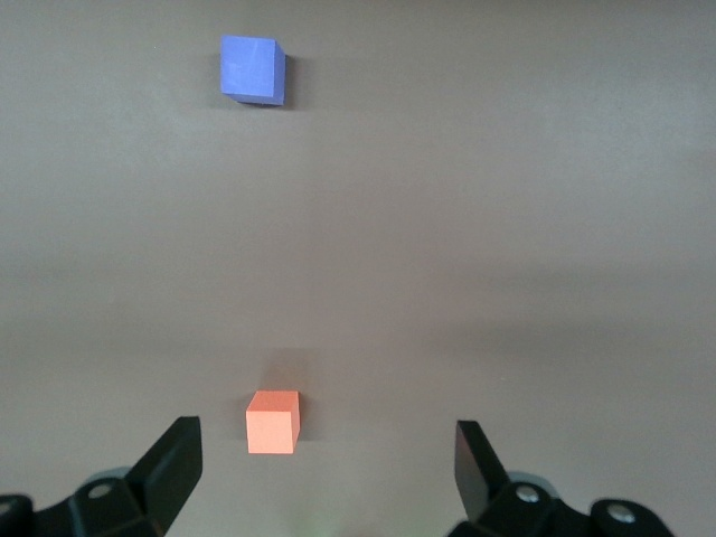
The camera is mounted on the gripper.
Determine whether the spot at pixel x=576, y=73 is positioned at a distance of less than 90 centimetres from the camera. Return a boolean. true
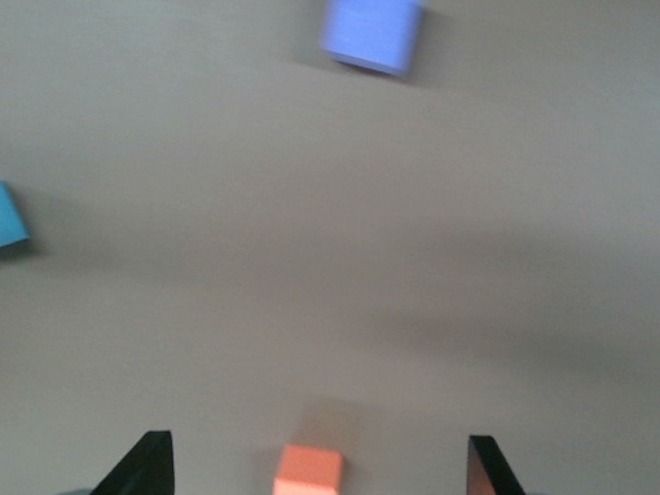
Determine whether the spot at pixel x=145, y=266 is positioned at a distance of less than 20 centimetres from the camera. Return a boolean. false
